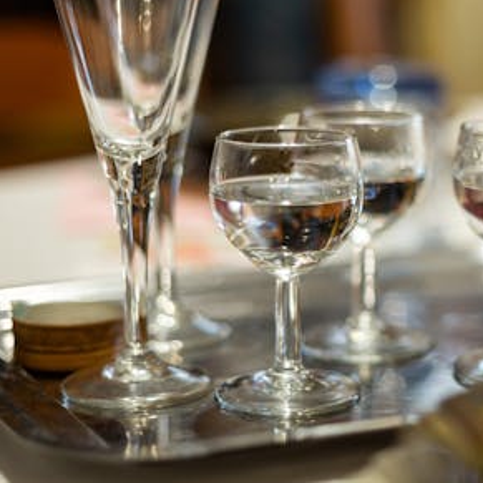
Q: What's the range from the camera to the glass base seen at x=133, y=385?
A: 75.2 cm
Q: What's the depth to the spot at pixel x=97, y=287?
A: 90.6 cm
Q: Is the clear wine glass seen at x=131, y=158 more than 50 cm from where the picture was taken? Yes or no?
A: Yes
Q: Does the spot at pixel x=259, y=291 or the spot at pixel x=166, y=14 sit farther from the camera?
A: The spot at pixel x=259, y=291
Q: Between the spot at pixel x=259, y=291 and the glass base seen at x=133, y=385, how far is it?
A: 15.8 cm
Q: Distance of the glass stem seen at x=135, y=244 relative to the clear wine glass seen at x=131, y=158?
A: 3.5 cm
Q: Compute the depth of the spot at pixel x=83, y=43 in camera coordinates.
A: 74.5 cm
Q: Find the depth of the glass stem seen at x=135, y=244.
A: 77.4 cm
